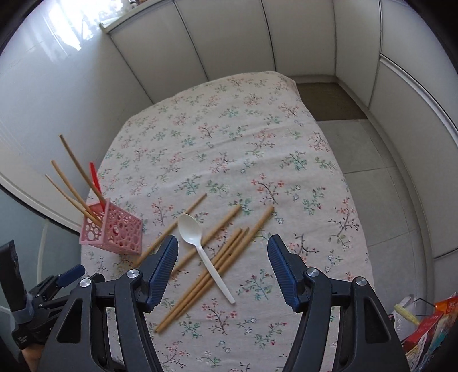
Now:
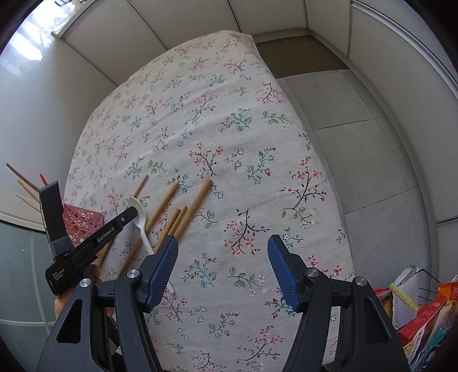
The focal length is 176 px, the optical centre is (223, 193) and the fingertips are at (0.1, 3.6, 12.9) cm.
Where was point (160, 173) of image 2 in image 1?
[220, 194]
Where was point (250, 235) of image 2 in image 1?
[304, 255]
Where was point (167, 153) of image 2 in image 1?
[228, 177]
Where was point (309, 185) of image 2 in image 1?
[348, 219]
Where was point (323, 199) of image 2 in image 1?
[357, 229]
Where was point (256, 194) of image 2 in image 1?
[310, 222]
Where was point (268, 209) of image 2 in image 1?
[318, 235]
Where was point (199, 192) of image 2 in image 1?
[262, 216]
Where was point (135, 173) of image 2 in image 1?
[190, 189]
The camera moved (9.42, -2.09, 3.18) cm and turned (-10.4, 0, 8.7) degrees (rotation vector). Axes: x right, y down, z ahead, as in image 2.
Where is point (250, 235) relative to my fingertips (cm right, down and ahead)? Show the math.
In image 1: (304, 255)
Lens distortion: too large to triangulate
Depth by eye ≈ 20.4 cm
Right of the camera ≈ 3.3 cm
Down from the camera ≈ 5.1 cm
Offset = (right, down, depth) − fingertips = (3.3, 5.1, 20.4) − (0.1, 3.6, 12.9) = (3.2, 1.5, 7.5) cm
Is that point where the fingertips would close? no
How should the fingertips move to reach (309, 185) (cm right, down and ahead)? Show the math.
In image 1: (348, 219)
Lens distortion: too large to triangulate
Depth by eye ≈ 19.2 cm
Right of the camera ≈ 10.2 cm
Down from the camera ≈ -0.9 cm
Offset = (right, down, depth) − fingertips = (10.2, -0.9, 19.2) − (0.1, 3.6, 12.9) = (10.1, -4.5, 6.3) cm
Is that point where the fingertips would close? no
